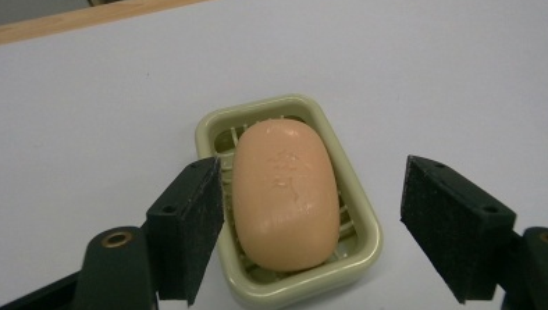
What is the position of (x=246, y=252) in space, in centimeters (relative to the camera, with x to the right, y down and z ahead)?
(-1.4, 5.0, 15.4)

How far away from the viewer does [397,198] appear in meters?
0.201

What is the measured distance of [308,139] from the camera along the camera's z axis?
6.76 inches

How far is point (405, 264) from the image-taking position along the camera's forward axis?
0.584ft

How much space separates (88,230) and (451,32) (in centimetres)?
34.9

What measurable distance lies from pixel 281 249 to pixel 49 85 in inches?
9.53

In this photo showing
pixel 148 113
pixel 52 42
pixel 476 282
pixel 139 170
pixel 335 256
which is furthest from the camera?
pixel 52 42

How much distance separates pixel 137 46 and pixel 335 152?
21.4 cm

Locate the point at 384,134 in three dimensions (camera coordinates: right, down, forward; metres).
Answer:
(0.084, -0.016, 0.228)

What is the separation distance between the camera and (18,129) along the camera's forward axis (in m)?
0.231

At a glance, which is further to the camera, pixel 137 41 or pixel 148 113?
pixel 137 41

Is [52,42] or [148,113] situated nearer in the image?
[148,113]

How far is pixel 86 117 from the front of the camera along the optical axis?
0.237 meters

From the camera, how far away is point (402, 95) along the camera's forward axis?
0.815 feet

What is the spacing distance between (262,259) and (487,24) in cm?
32.2

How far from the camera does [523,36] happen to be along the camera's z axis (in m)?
0.287

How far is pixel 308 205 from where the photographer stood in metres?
0.152

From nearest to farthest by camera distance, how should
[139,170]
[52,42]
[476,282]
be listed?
[476,282] → [139,170] → [52,42]

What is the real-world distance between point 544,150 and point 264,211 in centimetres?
22.0

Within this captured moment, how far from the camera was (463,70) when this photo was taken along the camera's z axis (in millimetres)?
264

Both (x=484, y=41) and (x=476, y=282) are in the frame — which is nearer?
(x=476, y=282)

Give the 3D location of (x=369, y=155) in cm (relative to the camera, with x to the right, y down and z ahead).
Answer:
(6.9, 0.0, 21.8)

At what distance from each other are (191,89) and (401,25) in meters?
0.212
